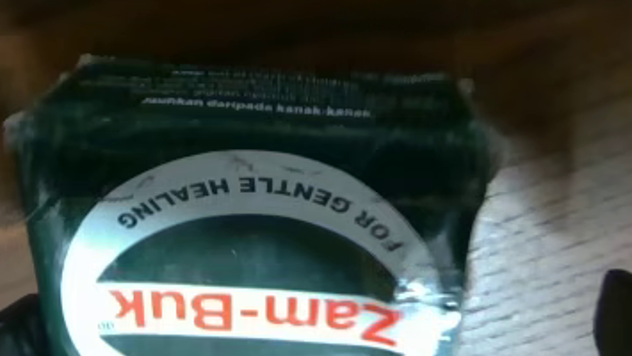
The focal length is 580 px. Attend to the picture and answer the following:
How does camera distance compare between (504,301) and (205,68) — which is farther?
(504,301)

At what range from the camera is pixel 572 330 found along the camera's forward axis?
0.12 meters

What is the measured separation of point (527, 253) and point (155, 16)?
0.08 m

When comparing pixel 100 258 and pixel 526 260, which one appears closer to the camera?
pixel 100 258

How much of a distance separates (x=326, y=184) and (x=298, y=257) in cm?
1.2

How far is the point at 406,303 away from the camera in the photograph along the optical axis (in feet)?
0.28

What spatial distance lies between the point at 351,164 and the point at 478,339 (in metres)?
0.06

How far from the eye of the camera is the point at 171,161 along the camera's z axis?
0.249ft

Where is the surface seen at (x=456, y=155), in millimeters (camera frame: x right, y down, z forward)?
(18, -3, 75)

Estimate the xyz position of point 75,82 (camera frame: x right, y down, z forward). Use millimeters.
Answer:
(-34, -14, 82)

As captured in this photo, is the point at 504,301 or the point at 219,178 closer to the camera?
the point at 219,178

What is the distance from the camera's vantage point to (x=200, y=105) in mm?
76

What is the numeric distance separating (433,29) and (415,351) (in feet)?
0.16

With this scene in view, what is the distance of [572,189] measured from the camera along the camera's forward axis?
0.10 metres

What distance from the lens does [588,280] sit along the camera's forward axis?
4.46 inches

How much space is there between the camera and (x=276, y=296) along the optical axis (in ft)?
0.28

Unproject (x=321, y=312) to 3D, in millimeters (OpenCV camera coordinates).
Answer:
(1, 19, 85)

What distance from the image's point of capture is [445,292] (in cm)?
8.4

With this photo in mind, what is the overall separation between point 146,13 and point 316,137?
0.123 ft

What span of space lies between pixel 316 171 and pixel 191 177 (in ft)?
0.05

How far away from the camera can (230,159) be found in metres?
0.07
